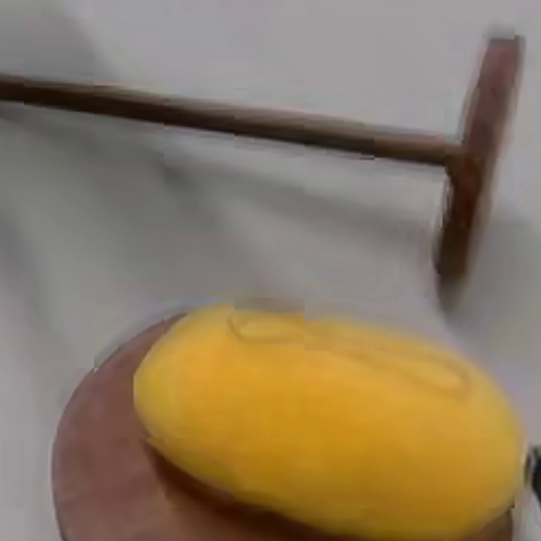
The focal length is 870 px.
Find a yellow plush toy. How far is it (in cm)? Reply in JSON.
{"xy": [355, 430], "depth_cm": 22.1}
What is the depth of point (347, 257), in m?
0.344
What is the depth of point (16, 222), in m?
0.342
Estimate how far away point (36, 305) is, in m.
0.314
